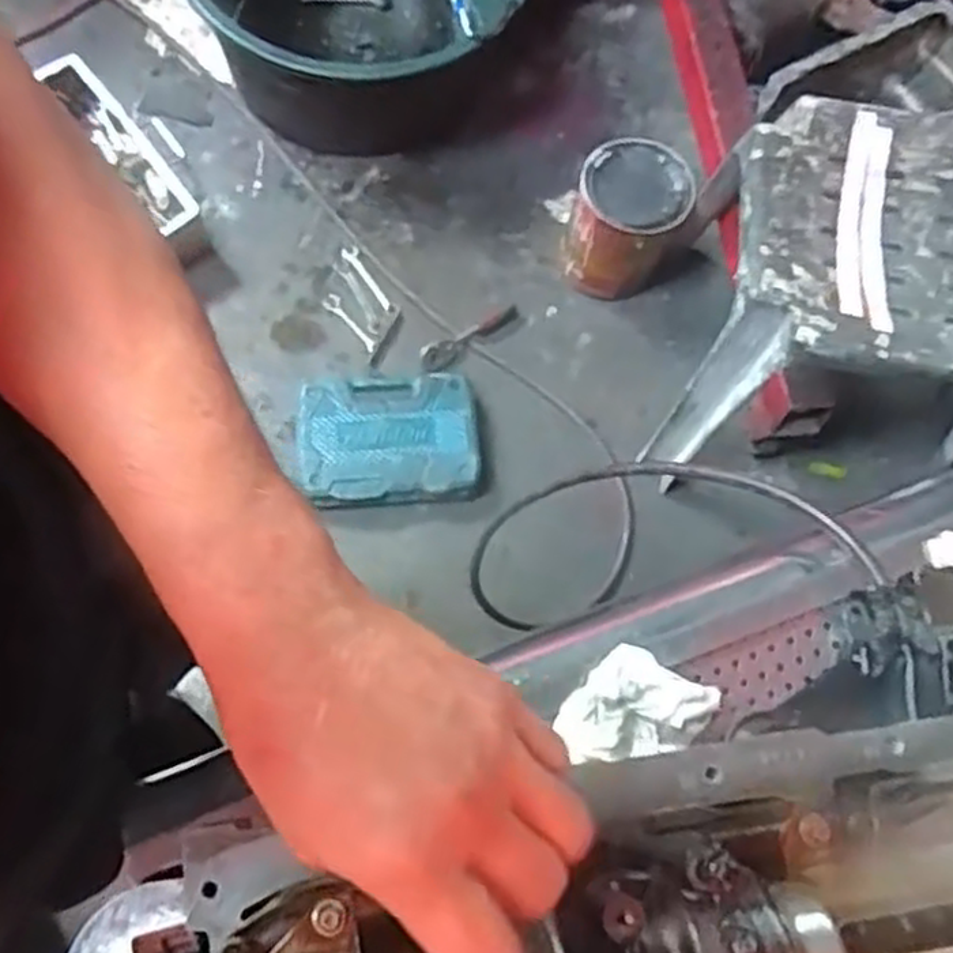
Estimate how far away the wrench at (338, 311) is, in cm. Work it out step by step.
Edges: (324, 297), (375, 349)
Actual size across the line of sight: about 12.2 cm
Apparent size = sqrt((375 - 324)^2 + (349 - 297)^2) = 73 px
Focal length: about 940 px
Distance from the camera = focal length * actual size / apparent size = 940 * 12.2 / 73 = 157.1 cm
